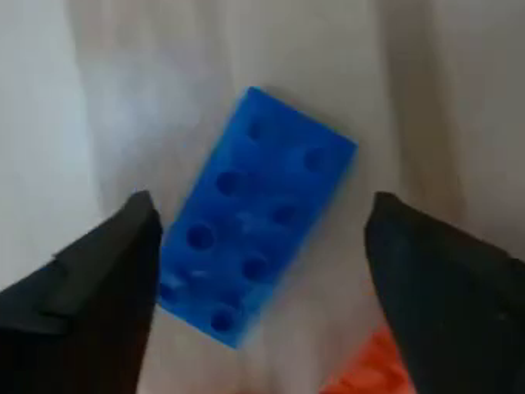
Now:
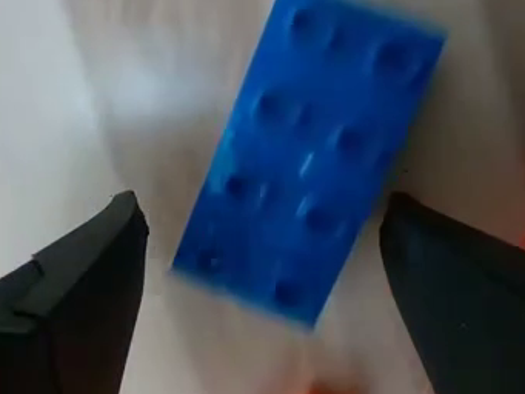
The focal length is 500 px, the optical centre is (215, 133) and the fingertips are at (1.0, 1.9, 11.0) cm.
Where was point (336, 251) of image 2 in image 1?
[263, 292]
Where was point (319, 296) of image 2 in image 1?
[247, 324]
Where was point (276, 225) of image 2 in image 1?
[221, 268]
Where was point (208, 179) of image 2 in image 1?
[175, 225]
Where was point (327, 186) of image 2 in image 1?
[263, 243]
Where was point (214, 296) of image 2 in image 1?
[169, 317]
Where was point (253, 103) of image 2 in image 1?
[215, 177]
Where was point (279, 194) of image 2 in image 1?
[226, 246]
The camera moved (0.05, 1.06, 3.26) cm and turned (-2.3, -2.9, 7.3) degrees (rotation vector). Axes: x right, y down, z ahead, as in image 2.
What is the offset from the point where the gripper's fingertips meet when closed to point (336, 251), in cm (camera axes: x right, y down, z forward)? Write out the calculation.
Same point in image 1: (263, 292)
Lens distortion: small
Corrected for the turn = (263, 292) rotated by (2.3, 2.9, -7.3) degrees = (306, 262)
Parallax in x = 306 - 336 = -30 px
Pixels from centre = 306 - 215 = 91 px
Depth = (focal length · move right - pixels from centre · move ahead) / parallax = (500 · 0.05 - 91 · 3.26) / (-30) = (25 - 296.66) / (-30) = -271.66 / (-30) = 9.1 cm
Right of the camera = (x - centre x) · depth / focal length = (336 - 215) · 9.1 / 500 = 2.2 cm
Down from the camera = (y - centre y) · depth / focal length = (251 - 133) · 9.1 / 500 = 2.1 cm
From the fingertips = (right, down, depth) - fingertips = (2.2, 2.1, 9.1) - (1.0, 1.9, 11.0) = (1.2, 0.2, -1.9) cm
If I closed now, would that point be between the fingertips? yes
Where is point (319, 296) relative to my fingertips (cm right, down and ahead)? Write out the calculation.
Same point in image 1: (247, 324)
Lens distortion: small
Corrected for the turn = (247, 324) rotated by (2.3, 2.9, -7.3) degrees = (294, 295)
Parallax in x = 294 - 319 = -25 px
Pixels from centre = 294 - 215 = 79 px
Depth = (focal length · move right - pixels from centre · move ahead) / parallax = (500 · 0.05 - 79 · 3.26) / (-25) = (25 - 257.54) / (-25) = -232.54 / (-25) = 9.3 cm
Right of the camera = (x - centre x) · depth / focal length = (319 - 215) · 9.3 / 500 = 1.9 cm
Down from the camera = (y - centre y) · depth / focal length = (296 - 133) · 9.3 / 500 = 3.0 cm
From the fingertips = (right, down, depth) - fingertips = (1.9, 3.0, 9.3) - (1.0, 1.9, 11.0) = (0.9, 1.1, -1.7) cm
If I closed now, would that point be between the fingertips? yes
